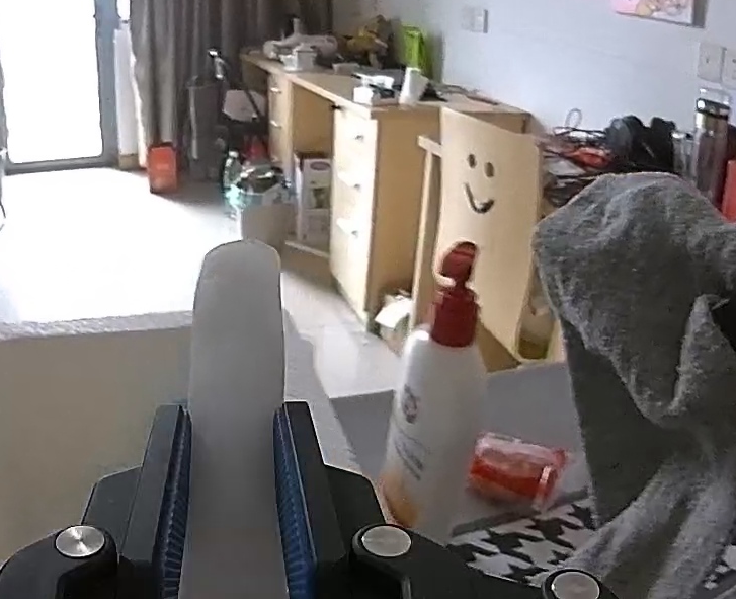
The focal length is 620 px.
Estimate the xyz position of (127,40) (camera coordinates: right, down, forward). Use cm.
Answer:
(-136.1, -152.4, 322.1)

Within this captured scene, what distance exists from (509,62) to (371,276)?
2.898 ft

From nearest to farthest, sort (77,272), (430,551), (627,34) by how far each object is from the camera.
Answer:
(430,551) < (627,34) < (77,272)

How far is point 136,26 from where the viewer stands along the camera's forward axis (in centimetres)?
310.4

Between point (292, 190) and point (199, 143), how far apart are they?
32.55 inches

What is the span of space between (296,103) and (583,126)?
1262mm

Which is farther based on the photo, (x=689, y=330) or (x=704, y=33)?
(x=704, y=33)

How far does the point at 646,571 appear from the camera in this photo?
0.457ft

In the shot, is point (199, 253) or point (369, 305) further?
point (199, 253)

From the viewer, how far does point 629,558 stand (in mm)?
143

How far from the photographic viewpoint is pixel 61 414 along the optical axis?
0.930 feet

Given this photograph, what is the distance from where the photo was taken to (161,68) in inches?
127.67

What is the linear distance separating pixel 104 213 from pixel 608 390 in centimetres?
304.1

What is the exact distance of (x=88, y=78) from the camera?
10.712ft

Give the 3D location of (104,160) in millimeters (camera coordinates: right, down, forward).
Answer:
(-1594, -852, 3509)

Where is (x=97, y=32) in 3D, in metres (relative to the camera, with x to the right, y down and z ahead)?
(-1.536, -1.576, 3.173)

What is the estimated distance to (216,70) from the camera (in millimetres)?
3006

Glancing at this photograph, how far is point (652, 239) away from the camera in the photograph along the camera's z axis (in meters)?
0.143

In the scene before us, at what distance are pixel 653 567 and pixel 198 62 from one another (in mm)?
3605

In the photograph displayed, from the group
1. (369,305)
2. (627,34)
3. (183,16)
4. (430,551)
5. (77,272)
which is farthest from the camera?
(183,16)

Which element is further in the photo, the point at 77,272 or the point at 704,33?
the point at 77,272

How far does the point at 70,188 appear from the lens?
3138 millimetres

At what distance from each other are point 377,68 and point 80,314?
5.406ft
